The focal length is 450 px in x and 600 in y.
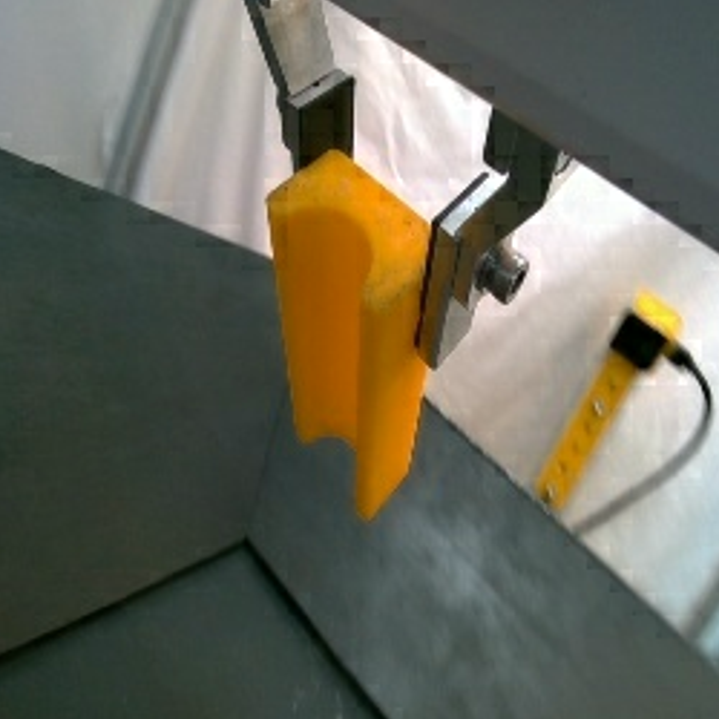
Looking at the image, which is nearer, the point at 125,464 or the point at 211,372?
the point at 125,464

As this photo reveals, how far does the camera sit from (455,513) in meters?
0.413

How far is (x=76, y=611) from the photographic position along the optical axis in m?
0.256

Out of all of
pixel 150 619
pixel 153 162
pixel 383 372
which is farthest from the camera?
pixel 153 162

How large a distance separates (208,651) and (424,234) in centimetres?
27.7

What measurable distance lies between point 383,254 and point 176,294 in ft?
0.909

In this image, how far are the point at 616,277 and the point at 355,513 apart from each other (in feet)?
1.066

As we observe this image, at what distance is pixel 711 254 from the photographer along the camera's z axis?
0.451 m

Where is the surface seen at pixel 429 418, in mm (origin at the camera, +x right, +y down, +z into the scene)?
(71, 45, 459)

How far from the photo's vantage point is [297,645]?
0.350 m

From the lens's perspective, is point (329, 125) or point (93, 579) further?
point (93, 579)

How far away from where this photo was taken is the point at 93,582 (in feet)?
0.874

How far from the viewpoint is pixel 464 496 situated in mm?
422

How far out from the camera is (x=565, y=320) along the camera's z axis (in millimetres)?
489

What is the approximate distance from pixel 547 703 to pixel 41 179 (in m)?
0.447

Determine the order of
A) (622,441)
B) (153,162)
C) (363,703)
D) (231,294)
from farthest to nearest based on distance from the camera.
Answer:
(153,162), (622,441), (231,294), (363,703)

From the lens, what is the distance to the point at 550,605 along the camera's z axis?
0.380 m

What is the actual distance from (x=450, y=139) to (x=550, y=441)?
302mm

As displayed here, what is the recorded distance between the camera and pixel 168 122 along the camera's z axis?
0.755 meters

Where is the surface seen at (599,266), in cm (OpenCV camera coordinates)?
(25.1, -7.3, 47.5)

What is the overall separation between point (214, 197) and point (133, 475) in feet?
1.626

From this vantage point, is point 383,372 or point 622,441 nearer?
point 383,372

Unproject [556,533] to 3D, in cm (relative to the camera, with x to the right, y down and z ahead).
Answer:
(17.9, 11.9, 41.1)
